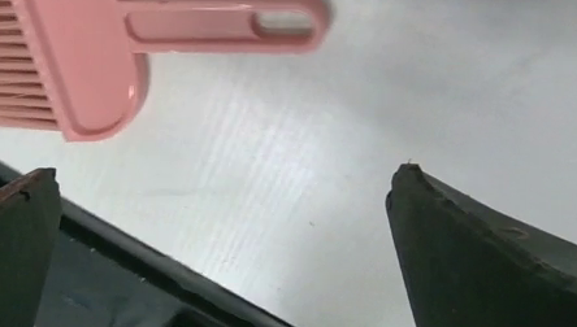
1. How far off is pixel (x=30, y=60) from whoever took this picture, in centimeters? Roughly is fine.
Around 25 cm.
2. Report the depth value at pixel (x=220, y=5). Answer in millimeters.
Around 205 mm.
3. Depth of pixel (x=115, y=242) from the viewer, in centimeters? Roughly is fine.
Around 33 cm.
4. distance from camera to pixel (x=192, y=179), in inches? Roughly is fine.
Around 11 in.
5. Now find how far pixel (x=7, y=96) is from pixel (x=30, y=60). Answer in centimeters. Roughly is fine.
Around 3 cm.
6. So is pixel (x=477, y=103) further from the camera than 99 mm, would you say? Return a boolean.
True
